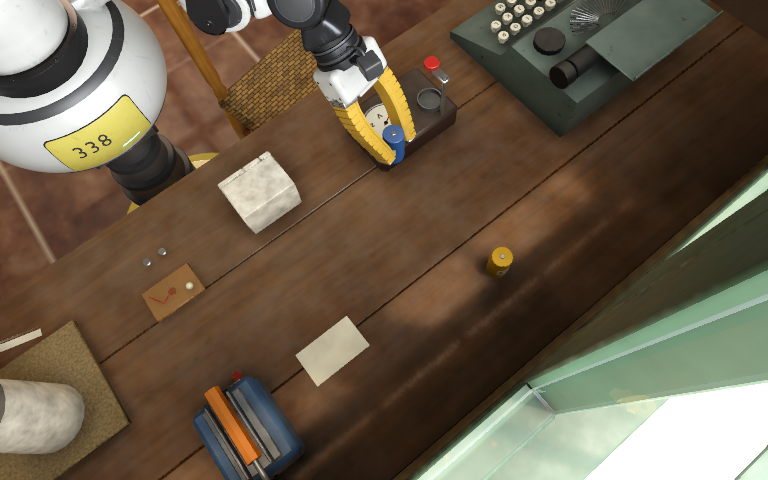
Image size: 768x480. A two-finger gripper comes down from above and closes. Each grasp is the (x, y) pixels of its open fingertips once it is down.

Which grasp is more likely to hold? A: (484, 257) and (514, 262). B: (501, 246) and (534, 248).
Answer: A

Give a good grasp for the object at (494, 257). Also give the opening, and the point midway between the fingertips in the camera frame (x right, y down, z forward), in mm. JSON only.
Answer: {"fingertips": [[483, 255], [514, 271]], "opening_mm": 53, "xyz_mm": [180, 37, 792]}

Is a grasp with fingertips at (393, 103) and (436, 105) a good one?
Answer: No

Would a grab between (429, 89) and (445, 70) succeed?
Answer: Yes

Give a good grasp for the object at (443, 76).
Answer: [[428, 87], [446, 71]]

